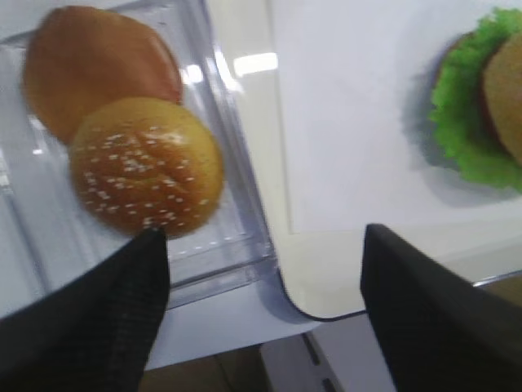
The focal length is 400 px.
The bun box @ (233, 237): left or right of the hand? Return JSON.
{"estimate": "left"}

how far ahead along the gripper direction is the bun box @ (233, 237)
(Unit: m) Return JSON.
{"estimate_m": 0.144}

